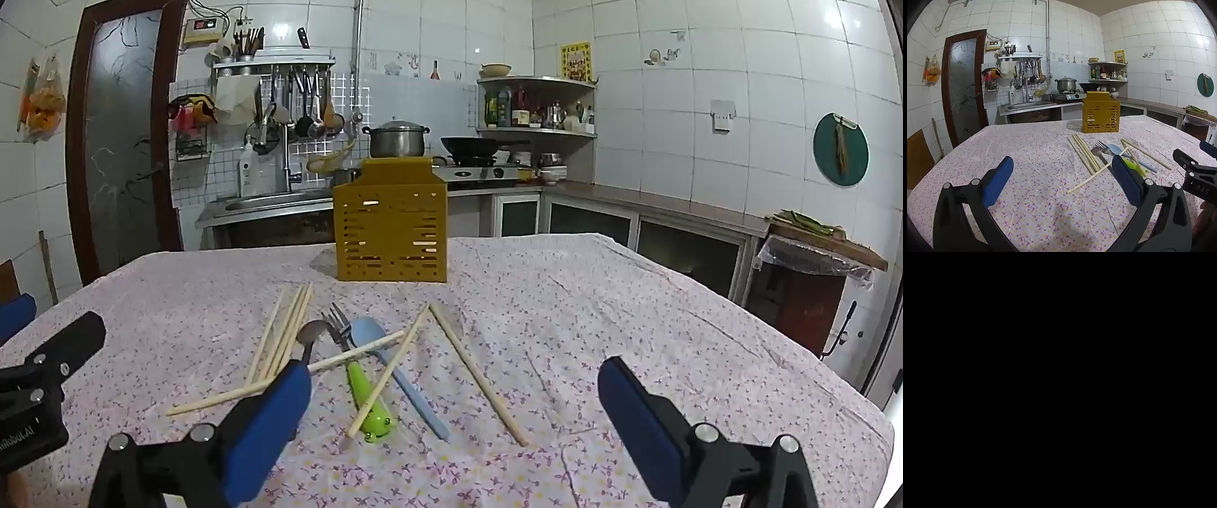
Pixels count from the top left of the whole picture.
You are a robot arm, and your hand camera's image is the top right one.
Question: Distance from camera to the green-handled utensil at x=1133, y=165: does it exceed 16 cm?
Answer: Yes

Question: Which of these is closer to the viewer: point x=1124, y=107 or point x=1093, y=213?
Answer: Point x=1093, y=213

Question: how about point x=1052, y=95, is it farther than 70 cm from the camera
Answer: Yes

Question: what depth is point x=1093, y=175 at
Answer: 22.9 cm

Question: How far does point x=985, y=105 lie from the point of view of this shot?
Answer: 130.9 cm

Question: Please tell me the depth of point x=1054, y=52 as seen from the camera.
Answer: 161.6 cm

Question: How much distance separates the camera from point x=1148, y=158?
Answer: 26.2 cm

